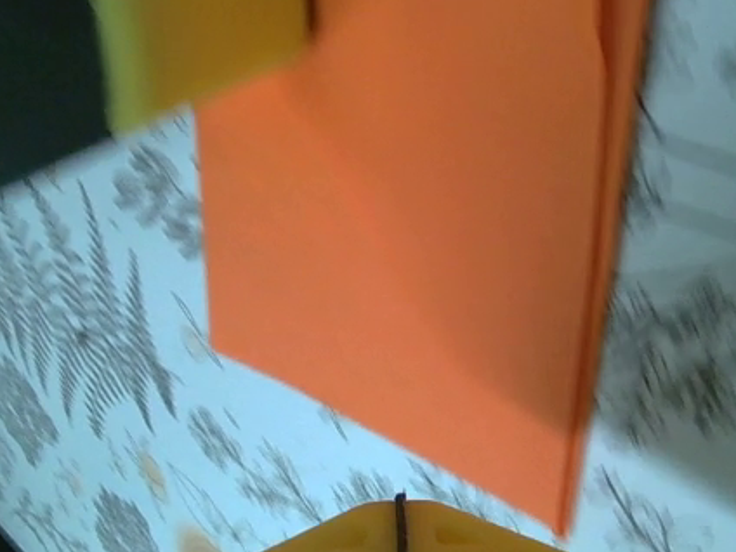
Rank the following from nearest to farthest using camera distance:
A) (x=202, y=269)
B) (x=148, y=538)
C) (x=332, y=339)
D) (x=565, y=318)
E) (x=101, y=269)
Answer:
(x=565, y=318)
(x=332, y=339)
(x=202, y=269)
(x=101, y=269)
(x=148, y=538)

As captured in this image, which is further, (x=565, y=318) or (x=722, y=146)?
(x=565, y=318)

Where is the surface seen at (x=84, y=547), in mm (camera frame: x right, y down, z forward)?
(-124, 119, 300)

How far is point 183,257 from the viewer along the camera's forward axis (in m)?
0.17

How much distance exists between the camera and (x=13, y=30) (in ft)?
0.27

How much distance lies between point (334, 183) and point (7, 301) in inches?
7.73

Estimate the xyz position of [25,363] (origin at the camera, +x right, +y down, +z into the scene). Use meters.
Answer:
(-0.137, 0.035, 0.274)

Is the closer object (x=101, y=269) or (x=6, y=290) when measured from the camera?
(x=101, y=269)

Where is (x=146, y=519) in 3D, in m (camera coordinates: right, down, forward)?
(-0.077, 0.085, 0.238)

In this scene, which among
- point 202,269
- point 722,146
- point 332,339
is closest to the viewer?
point 722,146

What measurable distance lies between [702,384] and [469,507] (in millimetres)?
54

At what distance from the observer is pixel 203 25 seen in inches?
3.75

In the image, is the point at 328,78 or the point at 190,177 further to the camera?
the point at 190,177

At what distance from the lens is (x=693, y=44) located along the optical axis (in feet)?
0.25

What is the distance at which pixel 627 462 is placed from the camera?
0.10 meters

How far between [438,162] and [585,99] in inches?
1.03

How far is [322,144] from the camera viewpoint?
122 mm

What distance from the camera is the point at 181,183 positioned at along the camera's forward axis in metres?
0.16

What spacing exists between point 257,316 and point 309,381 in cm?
1.9

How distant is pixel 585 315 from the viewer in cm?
9.6

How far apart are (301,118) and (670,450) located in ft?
0.27

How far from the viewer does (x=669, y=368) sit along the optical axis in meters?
0.09

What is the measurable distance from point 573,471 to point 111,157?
13.5 cm
